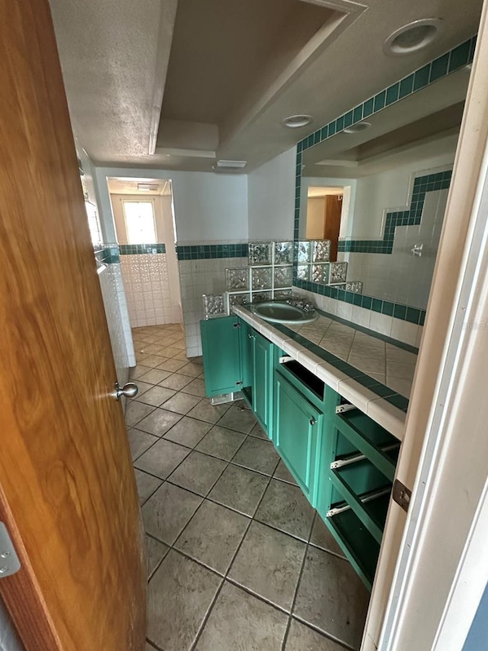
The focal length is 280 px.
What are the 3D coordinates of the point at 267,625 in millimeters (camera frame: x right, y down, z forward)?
(92, 1173, 1080)

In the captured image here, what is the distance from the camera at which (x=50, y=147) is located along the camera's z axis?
59cm

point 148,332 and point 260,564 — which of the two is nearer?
point 260,564

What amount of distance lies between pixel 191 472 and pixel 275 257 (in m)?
1.67

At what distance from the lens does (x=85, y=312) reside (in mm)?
724

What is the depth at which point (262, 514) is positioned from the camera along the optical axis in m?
1.50

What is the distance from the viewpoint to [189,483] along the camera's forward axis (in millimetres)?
1698

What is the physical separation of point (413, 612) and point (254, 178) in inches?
124

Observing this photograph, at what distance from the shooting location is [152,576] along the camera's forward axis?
124 cm

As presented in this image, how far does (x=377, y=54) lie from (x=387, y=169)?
50cm

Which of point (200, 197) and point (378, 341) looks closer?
point (378, 341)

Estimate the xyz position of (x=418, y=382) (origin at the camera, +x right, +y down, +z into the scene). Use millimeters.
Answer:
(339, 110, 538)

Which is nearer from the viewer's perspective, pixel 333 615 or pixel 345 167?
pixel 333 615

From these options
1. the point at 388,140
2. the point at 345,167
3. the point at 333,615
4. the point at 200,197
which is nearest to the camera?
the point at 333,615

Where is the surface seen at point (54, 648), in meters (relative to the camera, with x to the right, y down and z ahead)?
(-0.30, 0.51, 0.43)

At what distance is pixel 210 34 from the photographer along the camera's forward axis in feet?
4.42

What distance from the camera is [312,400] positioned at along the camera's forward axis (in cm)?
131

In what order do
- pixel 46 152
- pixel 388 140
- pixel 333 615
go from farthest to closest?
1. pixel 388 140
2. pixel 333 615
3. pixel 46 152

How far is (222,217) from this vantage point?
10.2 ft

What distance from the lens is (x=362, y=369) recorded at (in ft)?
3.82

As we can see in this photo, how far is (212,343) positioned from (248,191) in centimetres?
189

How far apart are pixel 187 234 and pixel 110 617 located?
115 inches

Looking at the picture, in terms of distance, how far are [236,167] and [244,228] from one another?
69cm
